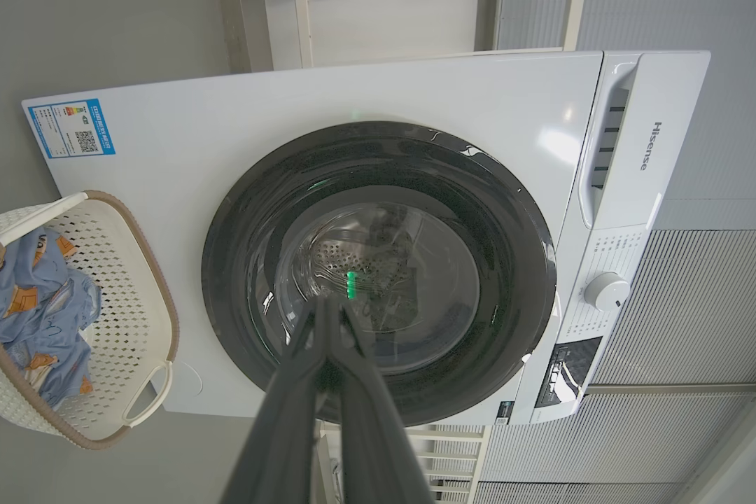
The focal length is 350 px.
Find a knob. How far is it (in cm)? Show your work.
Location: (606, 289)
Endpoints: (594, 307), (619, 275)
Size in the image = √((619 − 594)² + (307 − 275)²) = 41 px
Real size ≈ 5.2 cm
Distance from the camera = focal length × real size ÷ size in the image = 350 × 5.2 ÷ 41 = 44.4 cm
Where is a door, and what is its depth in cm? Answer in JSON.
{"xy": [380, 154], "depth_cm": 37.2}
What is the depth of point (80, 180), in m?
0.449
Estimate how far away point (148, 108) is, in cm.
39.3
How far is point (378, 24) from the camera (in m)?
0.970
